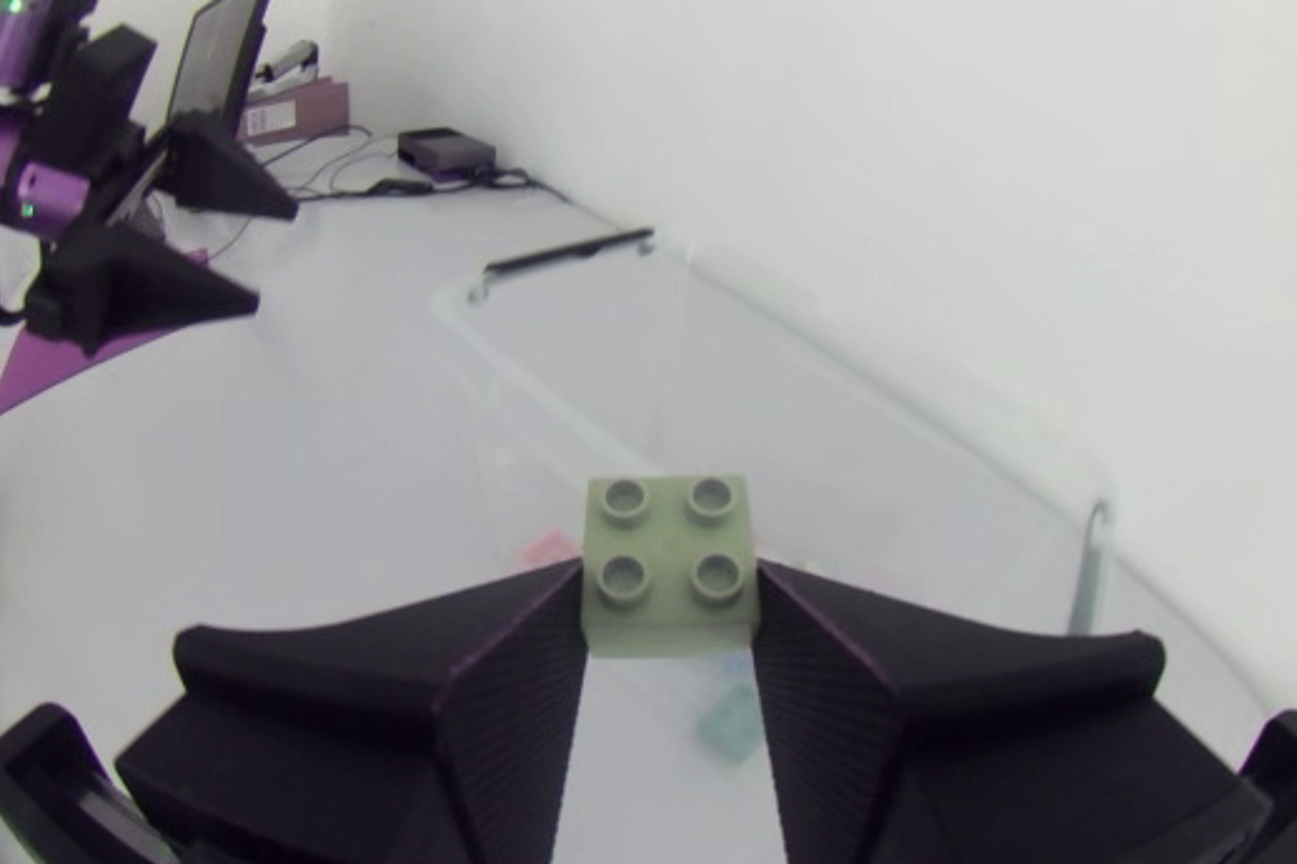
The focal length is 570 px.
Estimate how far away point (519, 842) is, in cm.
5.8
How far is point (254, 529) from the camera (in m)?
0.30
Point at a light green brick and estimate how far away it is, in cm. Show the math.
Location: (669, 554)
Opposite edges: (667, 480), (672, 655)
Size in pixels = sqrt((672 - 667)^2 + (655 - 480)^2) = 175 px
Real size ≈ 3.3 cm
Distance from the camera = focal length * real size / size in pixels = 570 * 3.3 / 175 = 10.7 cm
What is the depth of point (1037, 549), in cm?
21.9
